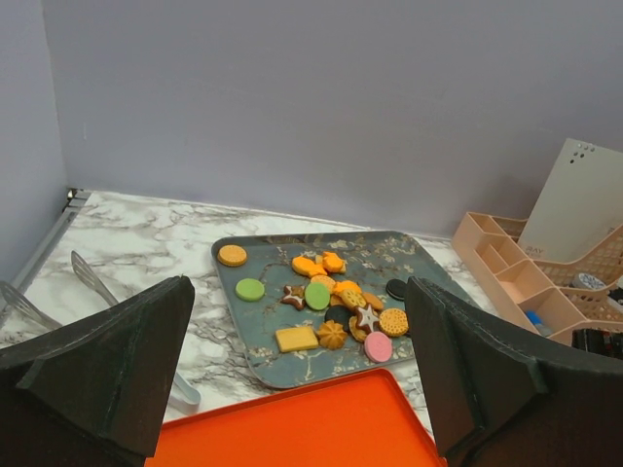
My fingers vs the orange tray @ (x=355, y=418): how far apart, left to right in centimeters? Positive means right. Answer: +5.8
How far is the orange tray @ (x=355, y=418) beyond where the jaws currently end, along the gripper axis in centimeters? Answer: 4.9
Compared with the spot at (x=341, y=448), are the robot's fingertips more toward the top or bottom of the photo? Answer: top
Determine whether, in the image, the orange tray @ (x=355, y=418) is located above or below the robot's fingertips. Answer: below
